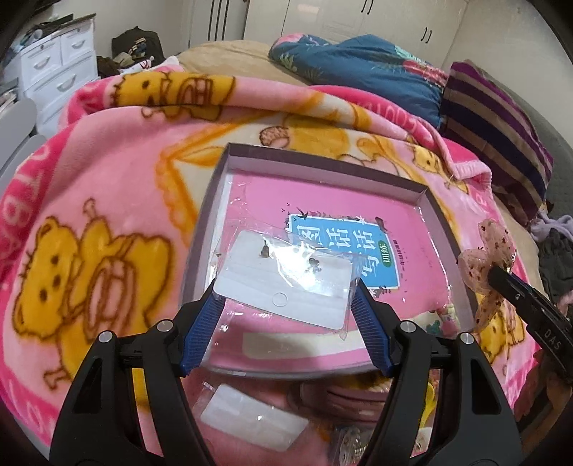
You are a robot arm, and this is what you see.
Q: I want to know how far the earring card at (285,283) is from the camera.
A: Somewhere near 9.7 centimeters.
Q: Give me the depth of point (297,248).
A: It's about 10.6 centimeters away.
Q: Using depth, how far is the earring card at (285,283) from the shallow pink-lined box at (444,229)?
A: Estimated: 28.0 centimeters.
